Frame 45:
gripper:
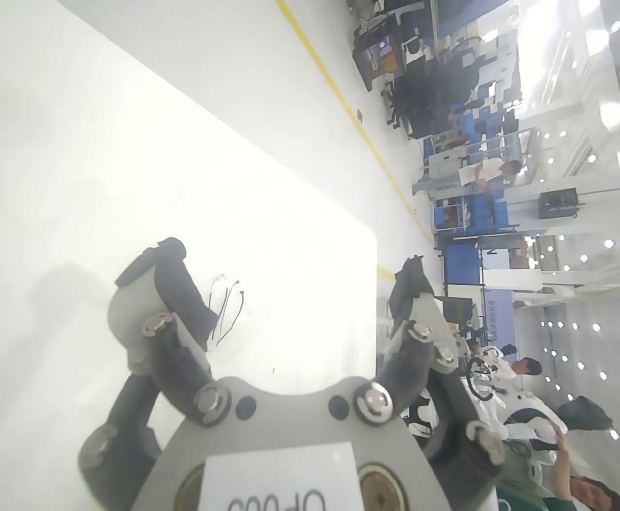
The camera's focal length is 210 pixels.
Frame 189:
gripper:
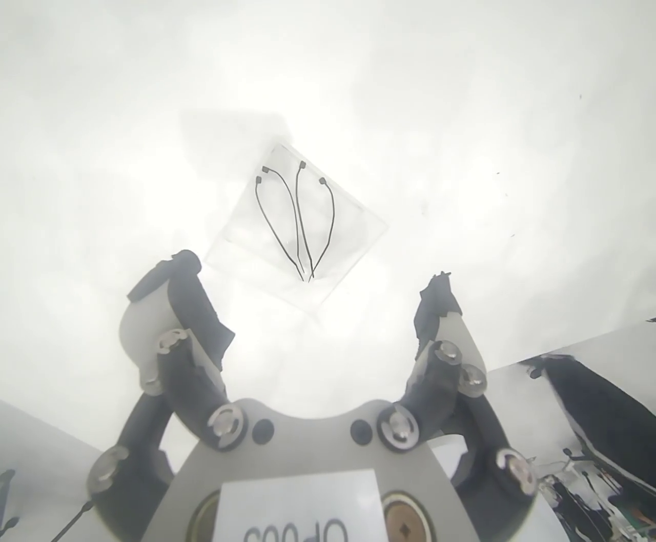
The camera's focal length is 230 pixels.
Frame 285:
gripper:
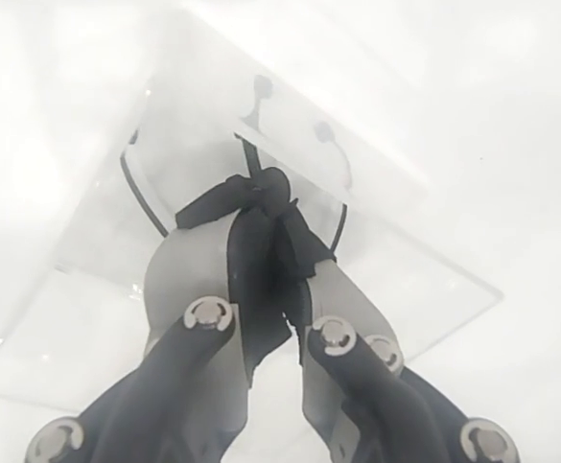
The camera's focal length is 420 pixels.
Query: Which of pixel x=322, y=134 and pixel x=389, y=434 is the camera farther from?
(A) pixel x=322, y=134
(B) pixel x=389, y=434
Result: A
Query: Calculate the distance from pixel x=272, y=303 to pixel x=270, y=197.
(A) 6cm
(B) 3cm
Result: B
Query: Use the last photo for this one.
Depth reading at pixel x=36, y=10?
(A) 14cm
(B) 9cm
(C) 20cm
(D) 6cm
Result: B
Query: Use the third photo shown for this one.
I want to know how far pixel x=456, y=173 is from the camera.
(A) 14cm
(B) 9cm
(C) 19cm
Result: A
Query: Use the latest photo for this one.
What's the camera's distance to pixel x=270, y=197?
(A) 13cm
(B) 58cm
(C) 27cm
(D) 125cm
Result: A
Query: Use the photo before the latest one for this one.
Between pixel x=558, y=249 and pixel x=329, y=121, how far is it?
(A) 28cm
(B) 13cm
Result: A
